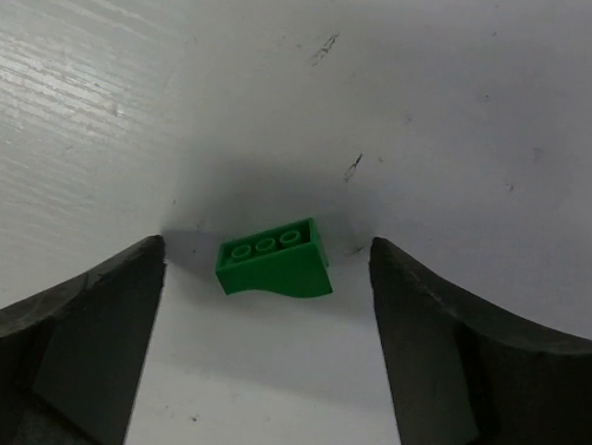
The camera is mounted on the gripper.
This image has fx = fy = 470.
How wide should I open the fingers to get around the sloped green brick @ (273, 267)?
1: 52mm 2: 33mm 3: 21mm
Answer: 3
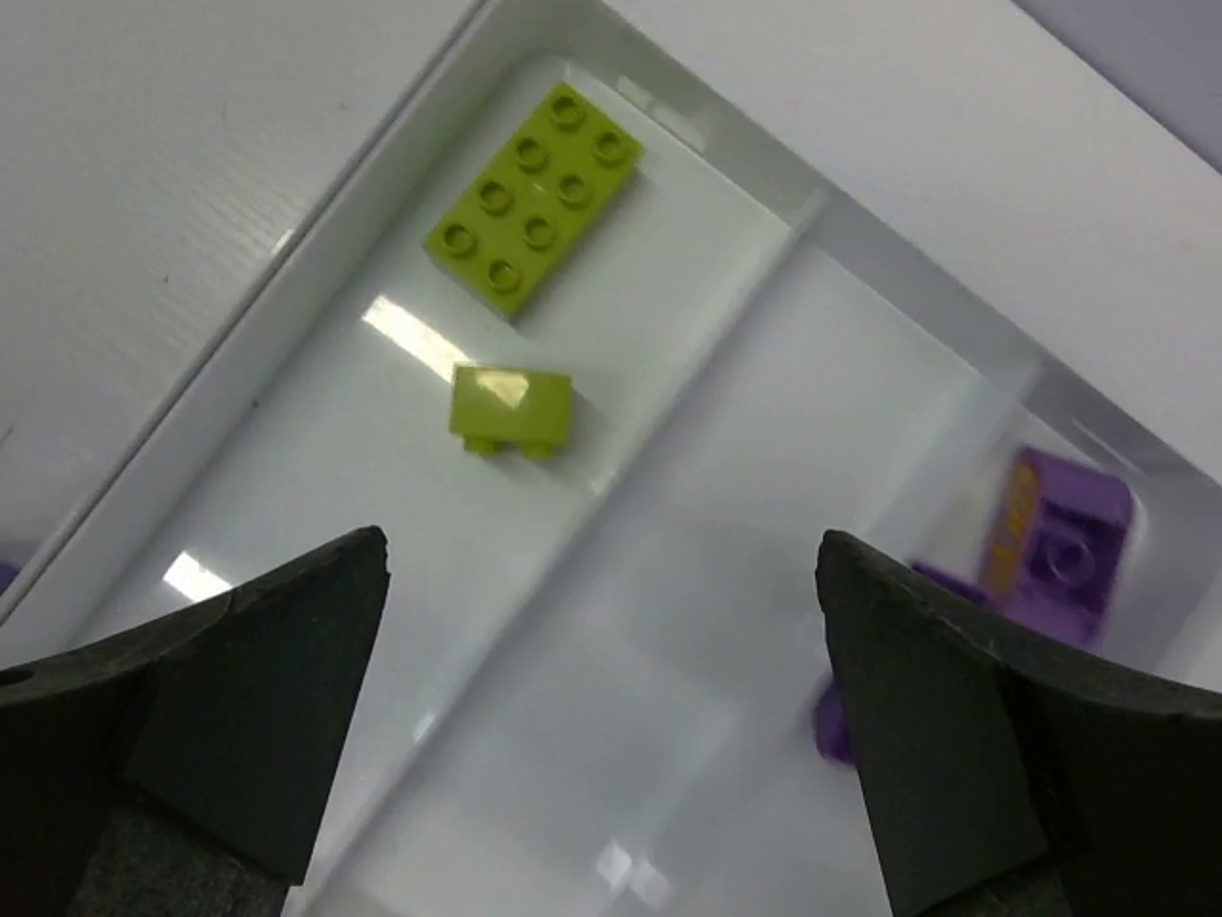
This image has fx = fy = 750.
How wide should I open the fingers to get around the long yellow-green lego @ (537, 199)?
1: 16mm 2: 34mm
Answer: 2
